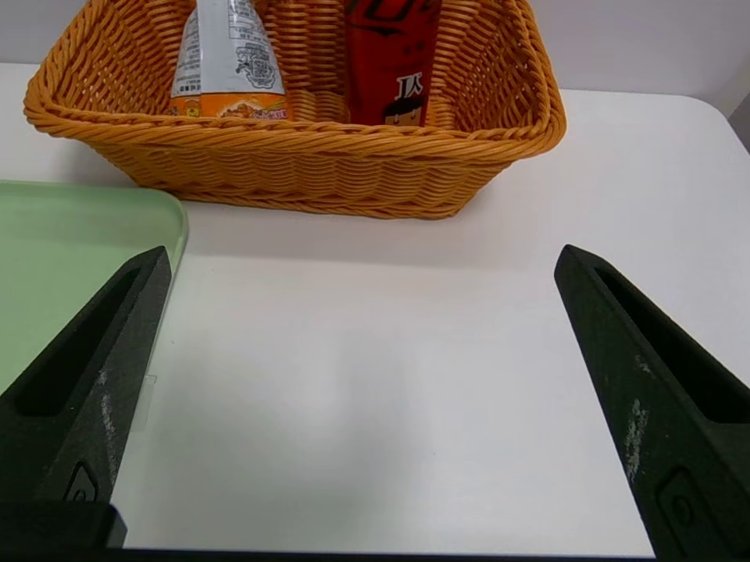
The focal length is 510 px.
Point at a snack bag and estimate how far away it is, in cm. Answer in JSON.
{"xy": [228, 76], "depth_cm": 29.8}
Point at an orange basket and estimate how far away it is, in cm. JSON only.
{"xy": [318, 165], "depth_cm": 28.5}
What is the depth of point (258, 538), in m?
0.223
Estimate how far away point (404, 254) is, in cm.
32.6
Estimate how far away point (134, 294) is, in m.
0.099
